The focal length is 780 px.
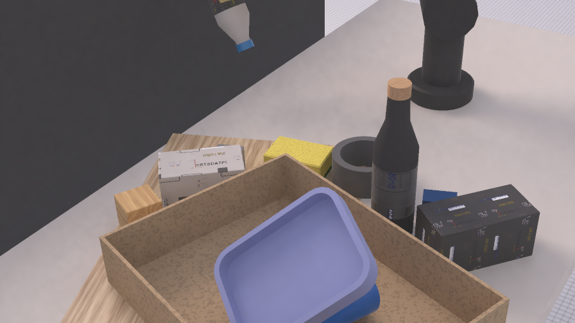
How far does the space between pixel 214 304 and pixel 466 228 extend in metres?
0.33

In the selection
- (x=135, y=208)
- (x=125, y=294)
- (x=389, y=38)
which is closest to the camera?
(x=125, y=294)

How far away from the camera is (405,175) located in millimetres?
1014

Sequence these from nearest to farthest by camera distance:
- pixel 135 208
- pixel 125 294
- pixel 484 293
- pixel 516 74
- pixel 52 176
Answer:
pixel 484 293 < pixel 125 294 < pixel 135 208 < pixel 52 176 < pixel 516 74

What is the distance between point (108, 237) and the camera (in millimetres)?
983

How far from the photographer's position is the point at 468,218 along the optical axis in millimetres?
993

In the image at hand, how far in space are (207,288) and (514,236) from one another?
1.318 ft

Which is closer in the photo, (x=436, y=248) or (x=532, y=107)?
(x=436, y=248)

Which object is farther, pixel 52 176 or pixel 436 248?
pixel 52 176

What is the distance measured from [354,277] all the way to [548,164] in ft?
1.68

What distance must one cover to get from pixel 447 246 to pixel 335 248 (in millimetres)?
176

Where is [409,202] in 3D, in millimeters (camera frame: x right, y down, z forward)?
(163, 54, 1043)

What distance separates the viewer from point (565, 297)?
2176 millimetres

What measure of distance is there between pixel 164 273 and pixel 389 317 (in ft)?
0.98

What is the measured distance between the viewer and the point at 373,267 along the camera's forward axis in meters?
0.84

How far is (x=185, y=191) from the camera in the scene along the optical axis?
110.9 cm

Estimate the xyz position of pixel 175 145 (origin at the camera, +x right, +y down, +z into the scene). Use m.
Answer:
(-0.187, -0.026, 1.299)

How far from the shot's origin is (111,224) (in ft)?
3.69

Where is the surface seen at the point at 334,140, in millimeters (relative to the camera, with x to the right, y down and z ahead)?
(79, -36, 1301)

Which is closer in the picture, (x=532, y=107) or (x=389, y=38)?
(x=532, y=107)

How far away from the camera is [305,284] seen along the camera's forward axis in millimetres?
883

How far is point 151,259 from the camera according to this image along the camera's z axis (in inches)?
41.22

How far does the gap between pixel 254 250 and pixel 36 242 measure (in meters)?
0.35
